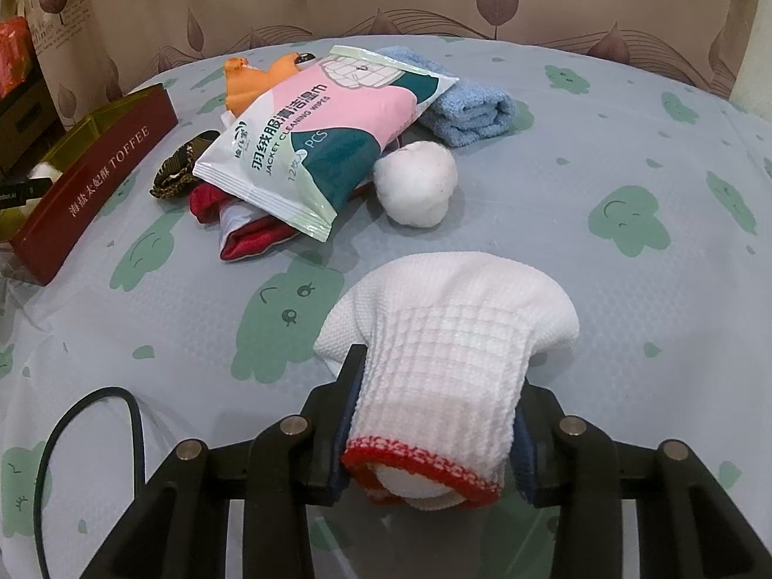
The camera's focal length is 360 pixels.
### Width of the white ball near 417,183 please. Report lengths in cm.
About 3.8 centimetres across.

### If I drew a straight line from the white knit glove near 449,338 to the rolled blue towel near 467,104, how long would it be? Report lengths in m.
Around 0.155 metres, point to point.

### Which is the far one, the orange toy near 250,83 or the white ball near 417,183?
Probably the orange toy.

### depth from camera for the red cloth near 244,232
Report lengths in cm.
Maybe 15.8 centimetres.

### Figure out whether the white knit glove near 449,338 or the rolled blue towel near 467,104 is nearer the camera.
The white knit glove is closer.

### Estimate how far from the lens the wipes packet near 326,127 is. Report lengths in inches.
Close to 5.8 inches.

